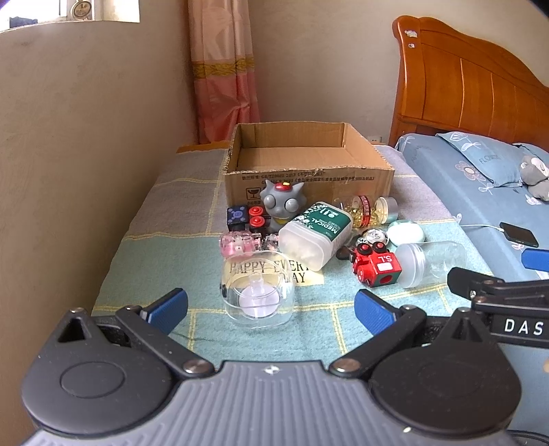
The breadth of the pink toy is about 3 cm.
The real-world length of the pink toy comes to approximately 5 cm.
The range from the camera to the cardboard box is 52 cm.
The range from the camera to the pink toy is 31 cm.
